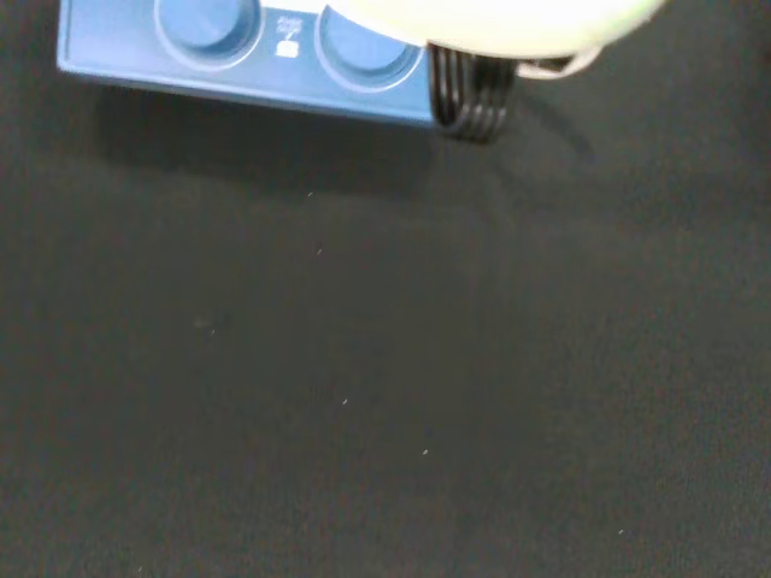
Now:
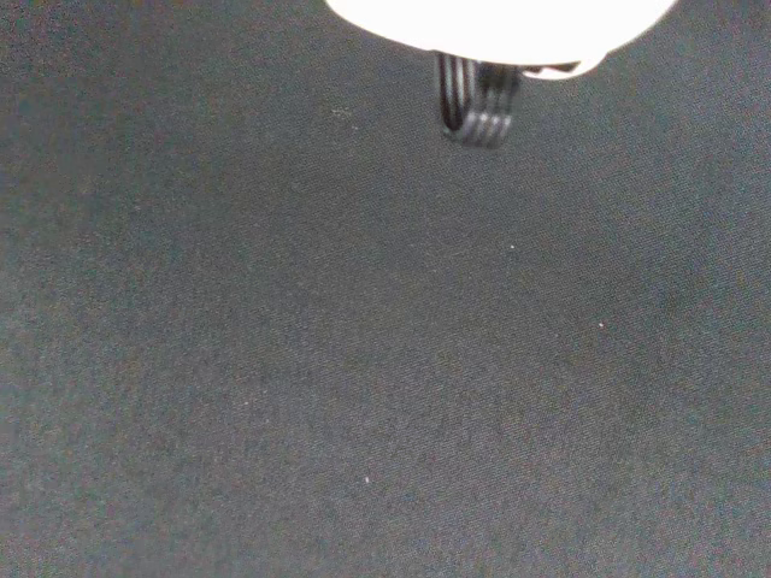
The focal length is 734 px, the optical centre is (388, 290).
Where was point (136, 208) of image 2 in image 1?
[37, 413]
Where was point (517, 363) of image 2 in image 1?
[361, 489]
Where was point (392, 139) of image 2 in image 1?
[238, 329]
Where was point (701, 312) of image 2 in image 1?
[498, 424]
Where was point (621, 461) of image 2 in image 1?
[461, 561]
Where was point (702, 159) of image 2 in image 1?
[473, 310]
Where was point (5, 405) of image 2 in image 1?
out of view
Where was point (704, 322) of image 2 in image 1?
[502, 431]
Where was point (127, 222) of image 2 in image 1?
[29, 425]
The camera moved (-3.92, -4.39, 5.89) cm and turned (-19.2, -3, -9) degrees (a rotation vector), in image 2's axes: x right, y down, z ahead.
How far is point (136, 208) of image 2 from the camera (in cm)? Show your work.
In image 1: (37, 413)
Lens distortion: small
Corrected for the turn = (37, 413) rotated by (19.2, 3, 9) degrees = (84, 112)
Shift in y = 112 - 208 = -96 px
Pixels from centre = 112 - 290 = -178 px
Depth = (focal length × move down - pixels from centre × move ahead) / shift = (734 × (-4.39) - (-178) × 5.89) / (-96) = (-3222.26 - (-1048.42)) / (-96) = -2173.84 / (-96) = 22.6 cm
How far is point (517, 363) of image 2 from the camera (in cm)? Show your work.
In image 1: (361, 489)
Lens distortion: small
Corrected for the turn = (361, 489) rotated by (19.2, 3, 9) degrees = (389, 236)
Shift in x = 389 - 517 = -128 px
Pixels from centre = 389 - 388 = 1 px
Depth = (focal length × move right - pixels from centre × move ahead) / shift = (734 × (-3.92) - 1 × 5.89) / (-128) = (-2877.28 - 5.89) / (-128) = -2883.17 / (-128) = 22.5 cm
